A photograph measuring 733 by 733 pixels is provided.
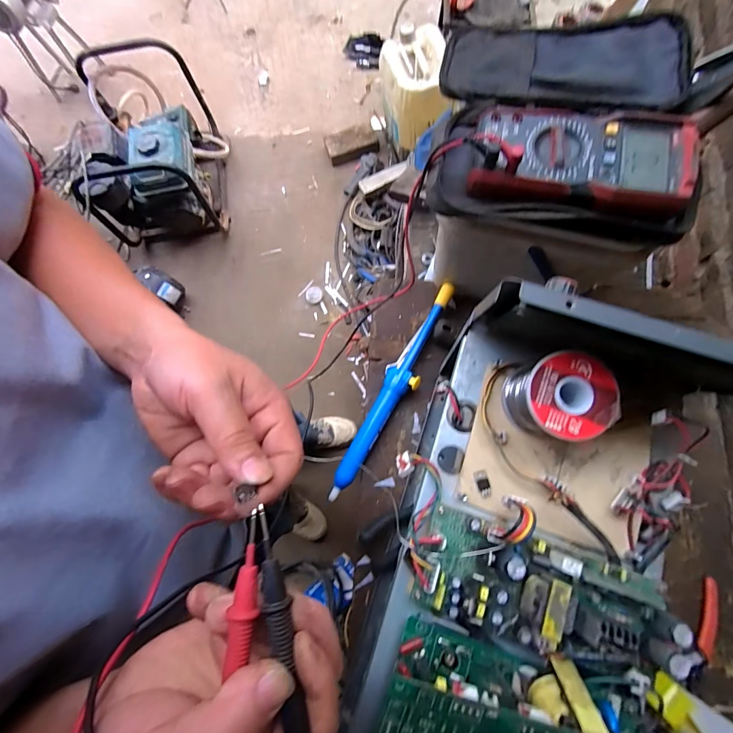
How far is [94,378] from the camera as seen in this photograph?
0.254 meters

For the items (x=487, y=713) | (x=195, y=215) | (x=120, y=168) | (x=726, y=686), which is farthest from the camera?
(x=195, y=215)

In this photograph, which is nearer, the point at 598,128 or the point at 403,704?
the point at 403,704

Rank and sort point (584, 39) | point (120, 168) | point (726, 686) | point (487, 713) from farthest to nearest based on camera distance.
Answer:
point (120, 168)
point (726, 686)
point (584, 39)
point (487, 713)

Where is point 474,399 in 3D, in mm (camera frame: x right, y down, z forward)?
(94, 29, 333)

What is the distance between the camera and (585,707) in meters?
0.215

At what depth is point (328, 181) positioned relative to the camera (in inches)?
57.94

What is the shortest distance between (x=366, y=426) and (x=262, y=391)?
27.3 centimetres

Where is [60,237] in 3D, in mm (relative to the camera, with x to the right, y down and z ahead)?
(-215, -91, 269)

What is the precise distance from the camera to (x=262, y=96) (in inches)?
68.95

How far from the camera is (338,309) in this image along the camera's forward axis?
1.342 meters

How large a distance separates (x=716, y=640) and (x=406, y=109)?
1.361m

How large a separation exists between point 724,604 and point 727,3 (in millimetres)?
913

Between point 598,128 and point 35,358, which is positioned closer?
point 35,358

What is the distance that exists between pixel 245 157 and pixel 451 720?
1673 mm

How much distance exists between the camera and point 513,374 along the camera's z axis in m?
0.333

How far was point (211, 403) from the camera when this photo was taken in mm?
197

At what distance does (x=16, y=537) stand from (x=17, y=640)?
0.051m

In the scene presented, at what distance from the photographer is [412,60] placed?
1.176 meters

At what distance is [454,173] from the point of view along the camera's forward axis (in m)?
0.347

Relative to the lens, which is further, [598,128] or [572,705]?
[598,128]

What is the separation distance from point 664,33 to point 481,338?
32.1 cm

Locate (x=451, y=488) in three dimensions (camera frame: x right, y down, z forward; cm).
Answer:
(7.0, 10.1, 31.7)
